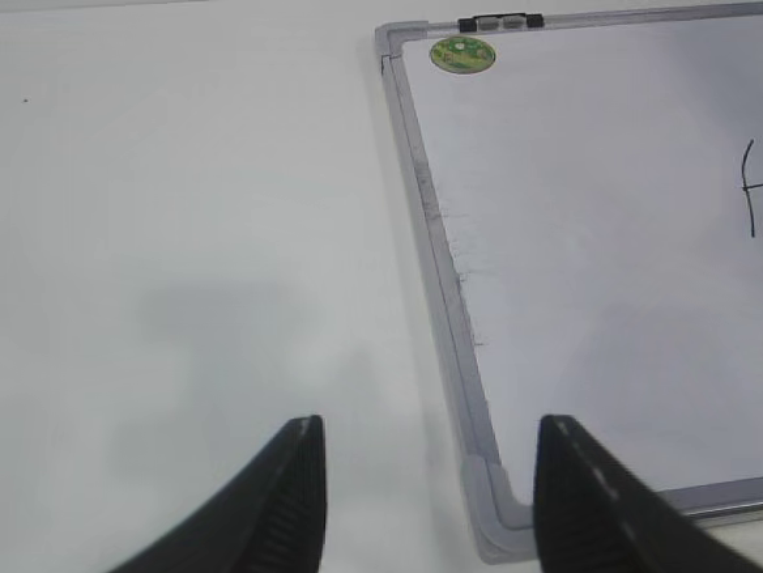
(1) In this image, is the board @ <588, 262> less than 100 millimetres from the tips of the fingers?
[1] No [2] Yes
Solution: 1
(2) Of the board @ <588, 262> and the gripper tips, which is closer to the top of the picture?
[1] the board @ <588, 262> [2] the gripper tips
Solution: 1
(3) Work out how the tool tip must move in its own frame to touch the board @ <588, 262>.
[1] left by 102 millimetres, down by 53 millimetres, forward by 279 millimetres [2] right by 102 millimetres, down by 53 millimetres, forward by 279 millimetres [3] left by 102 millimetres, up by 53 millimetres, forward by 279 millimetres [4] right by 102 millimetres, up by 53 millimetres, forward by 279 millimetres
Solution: 2
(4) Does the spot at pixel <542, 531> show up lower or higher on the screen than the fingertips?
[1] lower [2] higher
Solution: 1
